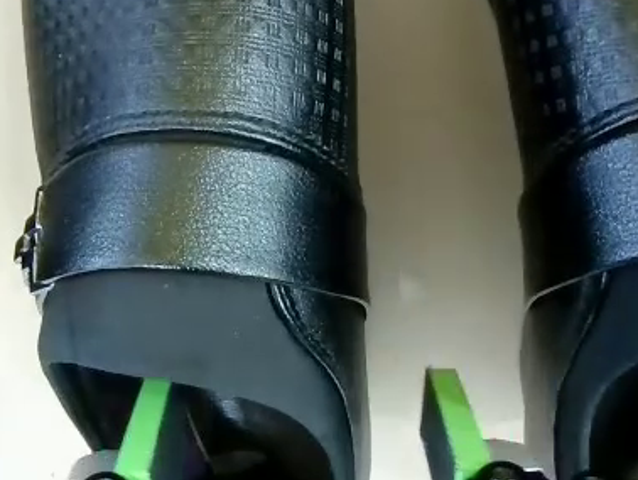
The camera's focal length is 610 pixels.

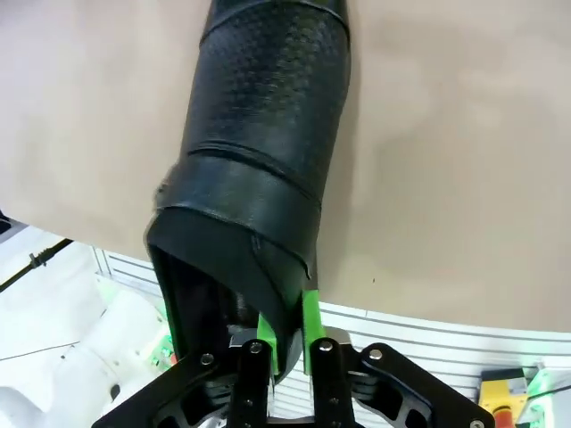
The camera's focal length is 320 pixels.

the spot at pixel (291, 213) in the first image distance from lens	115 mm
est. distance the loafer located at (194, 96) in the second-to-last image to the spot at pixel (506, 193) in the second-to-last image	107 mm
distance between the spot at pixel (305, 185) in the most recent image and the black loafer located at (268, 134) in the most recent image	24 mm
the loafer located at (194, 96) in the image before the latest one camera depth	114 mm
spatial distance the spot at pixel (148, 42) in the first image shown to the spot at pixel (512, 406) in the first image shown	183 mm
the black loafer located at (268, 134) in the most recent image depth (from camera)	116 mm
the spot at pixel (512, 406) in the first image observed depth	222 mm
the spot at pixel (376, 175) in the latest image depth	183 mm
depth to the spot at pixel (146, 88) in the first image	115 mm
